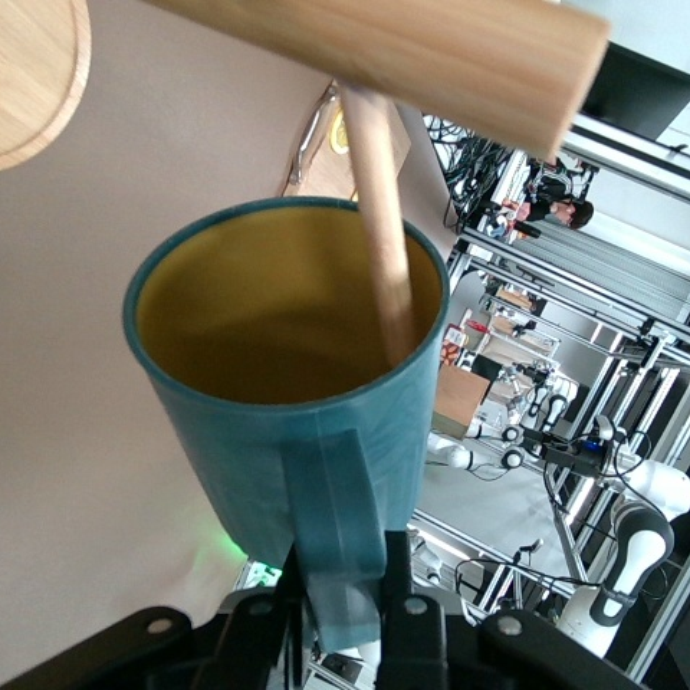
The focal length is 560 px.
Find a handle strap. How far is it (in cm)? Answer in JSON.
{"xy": [335, 539], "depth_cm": 11.6}
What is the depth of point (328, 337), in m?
0.19
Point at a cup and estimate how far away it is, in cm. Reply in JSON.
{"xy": [295, 431], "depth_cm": 12.2}
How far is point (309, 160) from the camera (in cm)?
62.5
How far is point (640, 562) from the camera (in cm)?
110.5
